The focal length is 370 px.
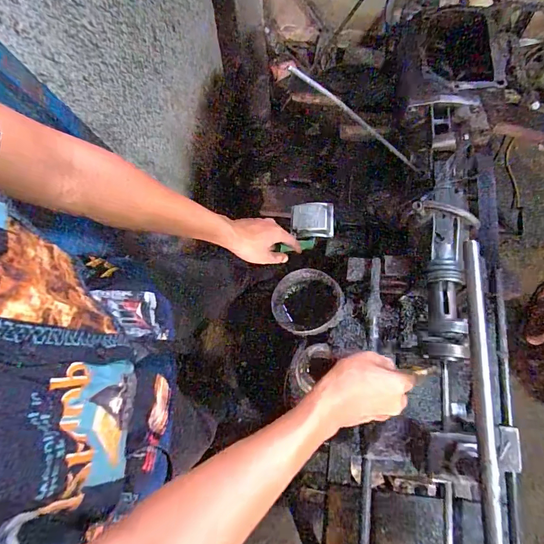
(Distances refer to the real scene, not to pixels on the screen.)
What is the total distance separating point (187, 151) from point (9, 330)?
1.148 meters

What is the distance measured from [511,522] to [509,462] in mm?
158

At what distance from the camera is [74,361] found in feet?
1.035

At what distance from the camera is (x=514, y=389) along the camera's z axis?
123.3cm

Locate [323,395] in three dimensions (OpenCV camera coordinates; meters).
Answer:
(0.060, 0.130, 0.418)

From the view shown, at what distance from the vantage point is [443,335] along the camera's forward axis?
0.550 m

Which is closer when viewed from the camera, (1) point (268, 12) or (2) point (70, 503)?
(2) point (70, 503)

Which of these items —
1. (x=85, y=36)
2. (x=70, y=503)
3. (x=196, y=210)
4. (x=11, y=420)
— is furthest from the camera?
(x=85, y=36)

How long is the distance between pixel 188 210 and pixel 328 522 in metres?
0.532

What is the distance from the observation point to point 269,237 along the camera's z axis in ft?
1.940

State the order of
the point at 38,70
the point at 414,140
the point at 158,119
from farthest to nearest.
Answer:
the point at 158,119, the point at 38,70, the point at 414,140

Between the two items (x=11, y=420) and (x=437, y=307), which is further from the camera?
(x=437, y=307)

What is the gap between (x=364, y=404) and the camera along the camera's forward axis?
1.394 feet

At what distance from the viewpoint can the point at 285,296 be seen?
702 mm

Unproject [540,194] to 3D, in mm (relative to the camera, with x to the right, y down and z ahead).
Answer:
(1089, -317, 1376)

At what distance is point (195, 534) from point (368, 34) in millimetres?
1666

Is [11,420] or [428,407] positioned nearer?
[11,420]

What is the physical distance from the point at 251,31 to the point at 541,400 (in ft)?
5.602

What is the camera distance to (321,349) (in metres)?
0.668

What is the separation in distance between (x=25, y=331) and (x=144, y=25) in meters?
0.988

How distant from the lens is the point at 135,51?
942mm

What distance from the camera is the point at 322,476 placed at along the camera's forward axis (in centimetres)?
67.4

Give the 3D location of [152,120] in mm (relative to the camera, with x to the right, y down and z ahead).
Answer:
(-339, -445, 1071)
